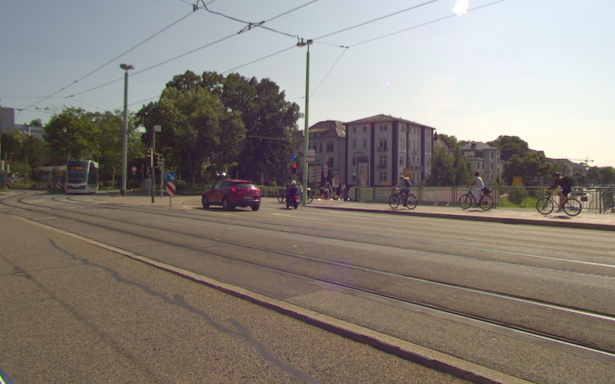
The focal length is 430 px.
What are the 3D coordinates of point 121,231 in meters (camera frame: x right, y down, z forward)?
(-4.92, 1.02, 11.80)

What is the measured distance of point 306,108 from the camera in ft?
92.4

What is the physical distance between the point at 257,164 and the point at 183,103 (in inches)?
720

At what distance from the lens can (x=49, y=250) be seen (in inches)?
359

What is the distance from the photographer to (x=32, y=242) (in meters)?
10.1

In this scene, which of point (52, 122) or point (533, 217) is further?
point (52, 122)

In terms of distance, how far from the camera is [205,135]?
51.6 meters

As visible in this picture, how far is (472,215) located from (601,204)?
6.17 meters

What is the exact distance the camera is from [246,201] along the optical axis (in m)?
20.6

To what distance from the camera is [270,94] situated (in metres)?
77.1

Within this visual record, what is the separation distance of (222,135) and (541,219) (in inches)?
1808

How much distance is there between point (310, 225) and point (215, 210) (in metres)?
8.93

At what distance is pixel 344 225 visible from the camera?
42.6 ft

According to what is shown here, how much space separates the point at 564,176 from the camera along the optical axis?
16.3m

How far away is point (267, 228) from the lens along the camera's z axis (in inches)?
482

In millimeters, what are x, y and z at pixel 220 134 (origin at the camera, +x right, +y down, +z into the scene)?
(-11065, -7250, 55168)

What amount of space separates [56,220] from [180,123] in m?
39.3

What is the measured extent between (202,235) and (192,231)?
0.89 metres

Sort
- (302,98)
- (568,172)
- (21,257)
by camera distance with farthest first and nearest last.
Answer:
1. (302,98)
2. (568,172)
3. (21,257)

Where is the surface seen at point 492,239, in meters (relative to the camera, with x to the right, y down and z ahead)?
(4.73, 1.18, 10.66)

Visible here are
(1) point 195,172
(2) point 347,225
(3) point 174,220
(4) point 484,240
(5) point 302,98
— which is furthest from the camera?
(1) point 195,172

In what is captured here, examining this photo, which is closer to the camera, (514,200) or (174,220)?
(174,220)

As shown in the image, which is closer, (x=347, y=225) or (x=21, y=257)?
(x=21, y=257)
